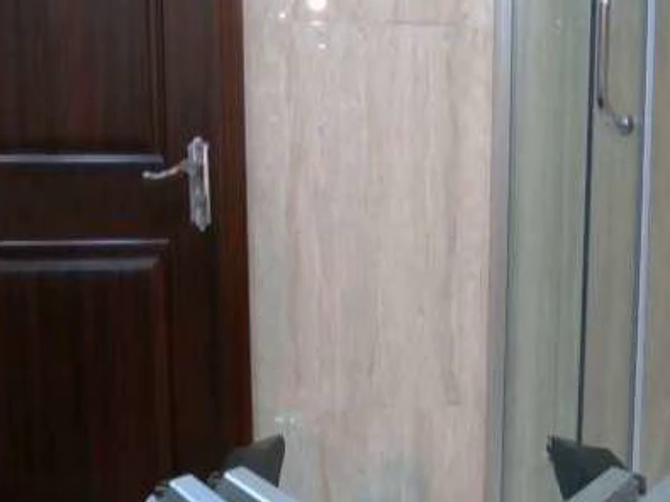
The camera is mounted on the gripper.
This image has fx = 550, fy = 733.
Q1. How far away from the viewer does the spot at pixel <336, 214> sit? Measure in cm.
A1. 118.0 cm.

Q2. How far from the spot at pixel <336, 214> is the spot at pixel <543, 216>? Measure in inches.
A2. roughly 17.8 in

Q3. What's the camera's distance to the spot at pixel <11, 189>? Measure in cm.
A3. 126.8 cm from the camera.

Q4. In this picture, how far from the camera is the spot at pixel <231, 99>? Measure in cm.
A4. It's 114.3 cm away.

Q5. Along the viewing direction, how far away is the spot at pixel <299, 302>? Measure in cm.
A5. 118.9 cm from the camera.

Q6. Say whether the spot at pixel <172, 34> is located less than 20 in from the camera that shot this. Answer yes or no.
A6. no

